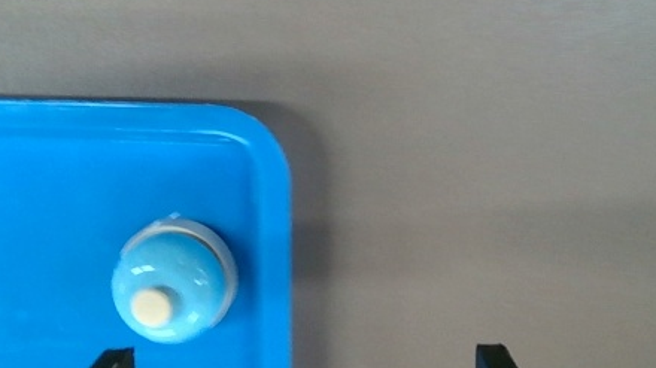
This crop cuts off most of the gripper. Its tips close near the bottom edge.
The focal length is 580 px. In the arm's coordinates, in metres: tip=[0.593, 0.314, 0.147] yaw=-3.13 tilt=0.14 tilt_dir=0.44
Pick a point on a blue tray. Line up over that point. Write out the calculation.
Blue tray: at (3, 204)
Going straight down, the gripper lands at: (355, 211)
Error right in the picture ≈ -0.200 m
Error up in the picture ≈ -0.001 m
Picture right, in the arm's axes = (cos(yaw), sin(yaw)) = (cos(-3.13), sin(-3.13)) = (-1.000, -0.012)
Picture up, in the arm's axes = (-sin(yaw), cos(yaw)) = (0.012, -1.000)
Move = error right × picture right + error up × picture up = -0.200 × (-1.000, -0.012) + (-0.001) × (0.012, -1.000) = (0.200, 0.003) m
New position = tip + move = (0.593, 0.314) + (0.200, 0.003) = (0.793, 0.317) m
Distance to move = √(0.200² + 0.003²) = 0.200 m
Lined up before the move (within 0.02 m)? 0.200 ≥ 0.02, so no
